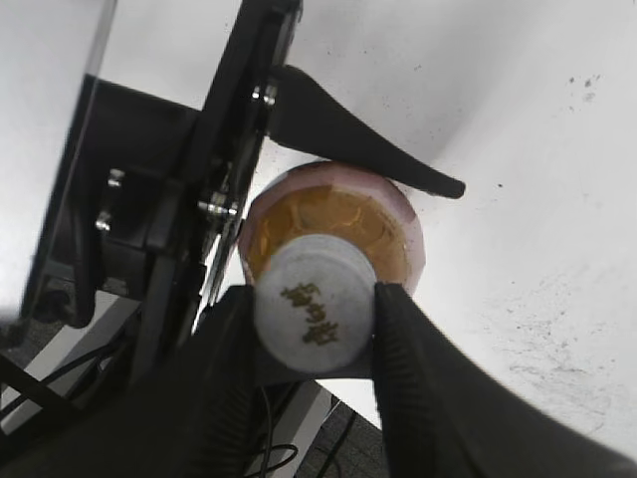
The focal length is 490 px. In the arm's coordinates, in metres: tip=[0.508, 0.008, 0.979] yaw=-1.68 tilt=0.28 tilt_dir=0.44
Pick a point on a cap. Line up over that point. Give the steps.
Cap: pixel (314, 314)
Spot straight below the gripper: (316, 323)
Gap right in the image ≈ 0.001 m
Gap up in the image ≈ 0.008 m
Image right, in the arm's axes = (cos(yaw), sin(yaw)) = (cos(-1.68), sin(-1.68)) = (-0.109, -0.994)
Image up, in the arm's axes = (-sin(yaw), cos(yaw)) = (0.994, -0.109)
Move = gap right · image right + gap up · image up = 0.001 · (-0.109, -0.994) + 0.008 · (0.994, -0.109) = (0.008, -0.002) m
New position = tip + move = (0.508, 0.008) + (0.008, -0.002) = (0.516, 0.006) m
Length of the move = √(0.008² + (-0.002)²) = 0.008 m
Lined up before moving (within 0.02 m)? 0.008 < 0.02, so yes
